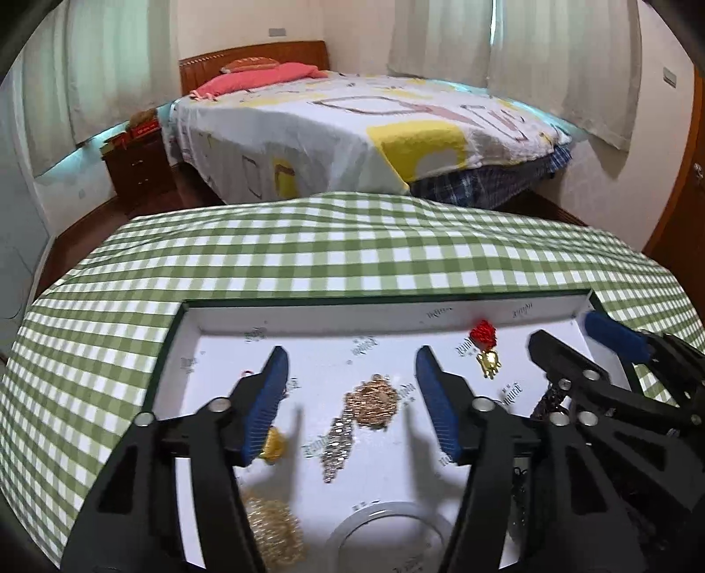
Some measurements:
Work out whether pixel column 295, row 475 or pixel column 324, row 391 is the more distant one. Pixel column 324, row 391
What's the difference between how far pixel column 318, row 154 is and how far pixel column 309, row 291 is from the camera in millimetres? 173 mm
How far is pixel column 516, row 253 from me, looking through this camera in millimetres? 237 mm
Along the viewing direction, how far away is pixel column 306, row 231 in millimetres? 264 mm
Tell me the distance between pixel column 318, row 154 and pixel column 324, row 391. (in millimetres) 359 mm
